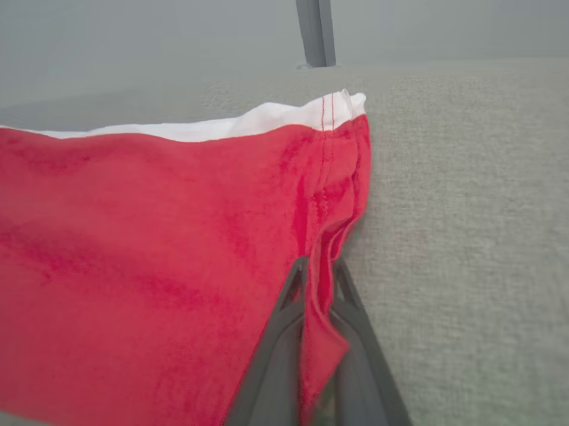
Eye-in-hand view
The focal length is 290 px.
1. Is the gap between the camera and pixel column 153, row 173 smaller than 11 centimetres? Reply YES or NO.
NO
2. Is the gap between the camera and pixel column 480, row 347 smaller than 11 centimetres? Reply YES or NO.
YES
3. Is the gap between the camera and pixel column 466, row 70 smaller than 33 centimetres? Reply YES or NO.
YES
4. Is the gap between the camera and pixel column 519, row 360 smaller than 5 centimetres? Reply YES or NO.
NO
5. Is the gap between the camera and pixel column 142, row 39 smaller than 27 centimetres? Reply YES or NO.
NO
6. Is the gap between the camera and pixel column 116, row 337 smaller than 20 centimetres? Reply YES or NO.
YES
